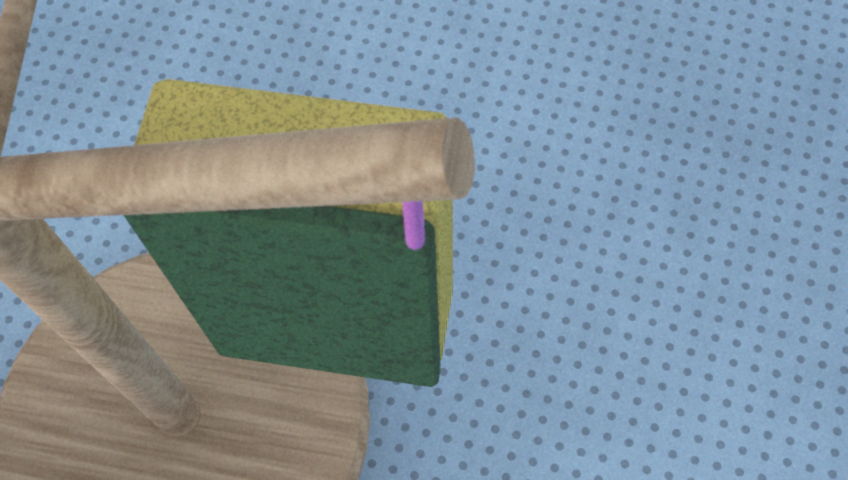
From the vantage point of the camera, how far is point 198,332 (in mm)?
389

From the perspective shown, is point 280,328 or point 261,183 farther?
point 280,328

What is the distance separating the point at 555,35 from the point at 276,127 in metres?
0.283

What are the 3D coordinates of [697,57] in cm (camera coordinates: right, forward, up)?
(12.4, 45.4, 8.3)

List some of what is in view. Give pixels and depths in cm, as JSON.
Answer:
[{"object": "sponge", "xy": [301, 258], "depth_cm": 20.6}]

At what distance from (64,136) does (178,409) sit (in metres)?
0.158

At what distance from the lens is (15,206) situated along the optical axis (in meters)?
0.195

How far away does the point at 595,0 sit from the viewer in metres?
0.468

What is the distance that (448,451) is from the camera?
38.2 centimetres

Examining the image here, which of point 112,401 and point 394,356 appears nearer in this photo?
point 394,356

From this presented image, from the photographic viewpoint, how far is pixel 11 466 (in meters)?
0.369

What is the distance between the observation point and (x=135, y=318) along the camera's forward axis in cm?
39.2

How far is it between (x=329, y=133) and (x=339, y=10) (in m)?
0.317

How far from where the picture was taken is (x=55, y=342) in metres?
0.389

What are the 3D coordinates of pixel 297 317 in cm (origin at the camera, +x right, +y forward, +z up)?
(-3.0, 24.1, -1.9)

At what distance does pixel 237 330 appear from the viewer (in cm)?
25.9

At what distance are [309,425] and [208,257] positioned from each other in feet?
0.563

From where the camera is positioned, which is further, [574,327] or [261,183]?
[574,327]
